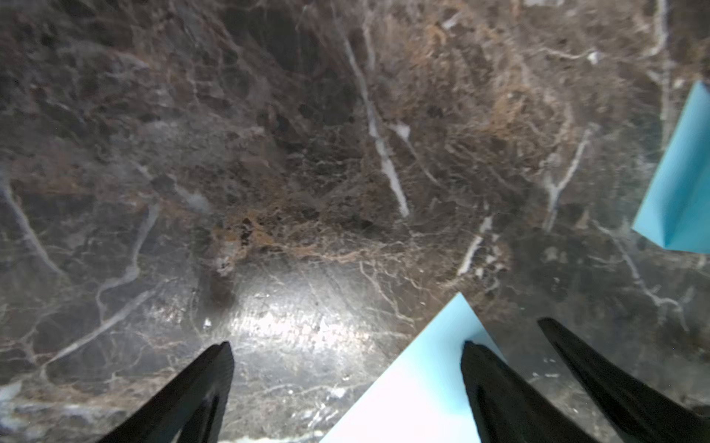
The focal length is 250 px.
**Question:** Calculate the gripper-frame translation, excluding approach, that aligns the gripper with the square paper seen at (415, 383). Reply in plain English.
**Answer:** To point right at the square paper seen at (415, 383), I need to shift 42 millimetres to the right and 72 millimetres down.

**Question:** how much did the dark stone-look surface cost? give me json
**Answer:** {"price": null, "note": "can't tell the price from a photo"}

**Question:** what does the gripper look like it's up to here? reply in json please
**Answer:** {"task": "possibly picking up or handling light blue paper-like pieces on a marbled surface", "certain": false}

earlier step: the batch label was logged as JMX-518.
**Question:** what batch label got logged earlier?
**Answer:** the batch label logged earlier was JMX-518.

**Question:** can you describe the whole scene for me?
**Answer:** the view looks down on a dark brown and grey marbled surface with pale veins and a bright glare patch. a light blue, paper-like piece sits at the bottom near the dark gripper fingers, and another light blue piece is cut off at the right edge.

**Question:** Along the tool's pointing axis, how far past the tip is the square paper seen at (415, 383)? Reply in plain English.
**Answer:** Along where the gripper points, the separation between its tips and the square paper seen at (415, 383) is 32 millimetres.

